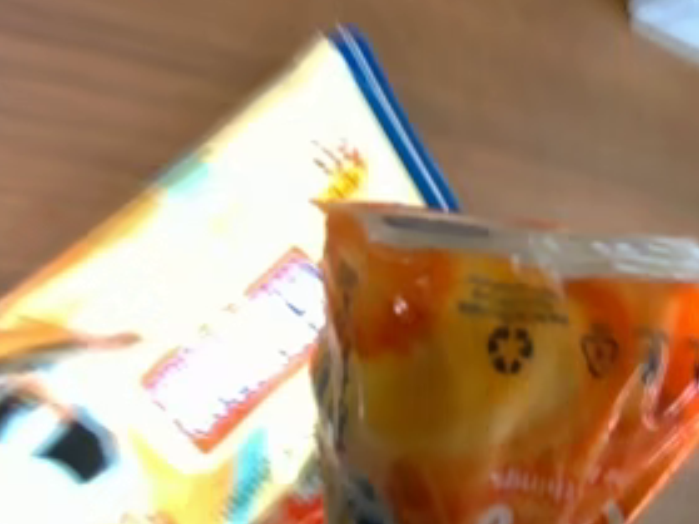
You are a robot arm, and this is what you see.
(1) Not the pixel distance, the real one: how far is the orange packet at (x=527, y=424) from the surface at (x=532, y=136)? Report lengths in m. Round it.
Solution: 0.33
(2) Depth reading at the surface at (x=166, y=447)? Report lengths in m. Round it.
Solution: 0.30
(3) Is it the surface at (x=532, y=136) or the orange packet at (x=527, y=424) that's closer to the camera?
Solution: orange packet at (x=527, y=424)
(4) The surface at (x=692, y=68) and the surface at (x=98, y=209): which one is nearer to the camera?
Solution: surface at (x=98, y=209)
